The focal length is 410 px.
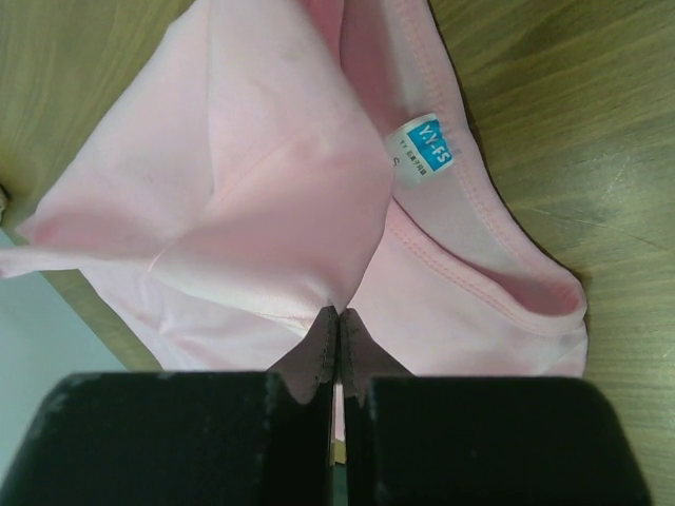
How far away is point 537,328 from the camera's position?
0.701 ft

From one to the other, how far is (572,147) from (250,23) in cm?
14.7

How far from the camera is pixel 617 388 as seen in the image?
8.66 inches

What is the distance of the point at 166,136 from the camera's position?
0.28 meters

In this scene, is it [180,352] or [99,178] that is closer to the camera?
[99,178]

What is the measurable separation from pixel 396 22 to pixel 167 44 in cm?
13.5

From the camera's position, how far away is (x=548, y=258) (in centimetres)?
19.3

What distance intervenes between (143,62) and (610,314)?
0.990ft

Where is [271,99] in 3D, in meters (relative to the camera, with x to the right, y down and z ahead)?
(-0.036, -0.077, 0.204)

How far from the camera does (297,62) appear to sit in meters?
0.18

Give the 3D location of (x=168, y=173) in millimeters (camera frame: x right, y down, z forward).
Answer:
(-130, -60, 304)

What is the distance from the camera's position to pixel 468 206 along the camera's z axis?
0.649 feet

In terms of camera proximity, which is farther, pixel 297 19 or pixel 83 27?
pixel 83 27

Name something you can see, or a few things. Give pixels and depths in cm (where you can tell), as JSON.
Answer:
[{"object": "pink cloth", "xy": [316, 231]}, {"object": "blue size label", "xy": [425, 144], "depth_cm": 18.1}]

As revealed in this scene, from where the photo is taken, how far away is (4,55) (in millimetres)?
349

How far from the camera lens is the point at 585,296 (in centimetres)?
19.3

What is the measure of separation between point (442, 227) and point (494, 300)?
0.162ft
